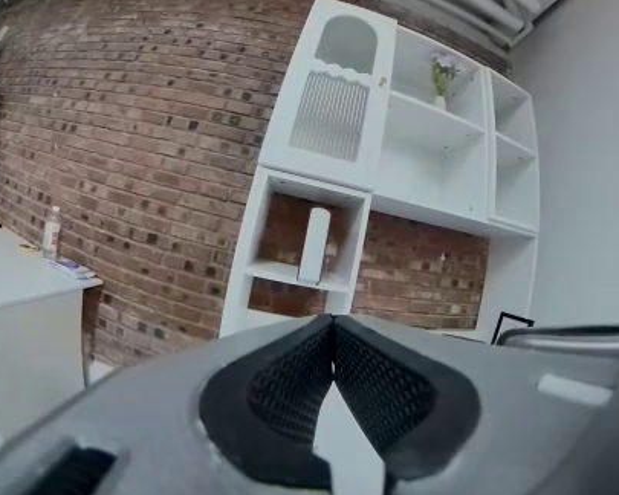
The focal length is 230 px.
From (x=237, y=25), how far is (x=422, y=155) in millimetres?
1083

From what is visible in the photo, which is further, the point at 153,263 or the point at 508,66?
the point at 508,66

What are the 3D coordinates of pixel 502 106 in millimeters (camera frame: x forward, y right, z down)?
(724, 894, -625)

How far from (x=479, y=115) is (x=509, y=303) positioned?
0.75m

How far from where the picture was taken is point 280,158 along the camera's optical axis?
53.1 cm

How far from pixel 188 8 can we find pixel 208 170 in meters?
0.96

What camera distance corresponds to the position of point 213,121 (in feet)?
2.65

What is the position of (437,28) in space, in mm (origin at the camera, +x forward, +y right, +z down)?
(884, 775, -1321)

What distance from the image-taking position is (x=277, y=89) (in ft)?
2.70

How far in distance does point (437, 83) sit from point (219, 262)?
1056mm

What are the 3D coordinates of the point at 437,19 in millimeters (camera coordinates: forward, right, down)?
(873, 794, -1412)

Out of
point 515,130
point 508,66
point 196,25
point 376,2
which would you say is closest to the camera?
point 515,130

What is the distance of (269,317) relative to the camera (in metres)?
0.80

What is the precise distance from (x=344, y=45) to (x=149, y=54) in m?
0.97

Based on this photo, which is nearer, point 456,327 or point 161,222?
point 161,222

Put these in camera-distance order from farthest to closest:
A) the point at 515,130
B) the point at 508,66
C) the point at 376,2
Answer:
the point at 508,66, the point at 376,2, the point at 515,130

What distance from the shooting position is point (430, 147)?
32.03 inches

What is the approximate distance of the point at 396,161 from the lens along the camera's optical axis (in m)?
0.82

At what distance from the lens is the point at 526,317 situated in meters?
0.65

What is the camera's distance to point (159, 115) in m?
0.79

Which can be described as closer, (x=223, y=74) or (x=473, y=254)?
(x=223, y=74)

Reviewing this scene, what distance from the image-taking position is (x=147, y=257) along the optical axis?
0.82m

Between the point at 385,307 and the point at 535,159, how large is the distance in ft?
2.83
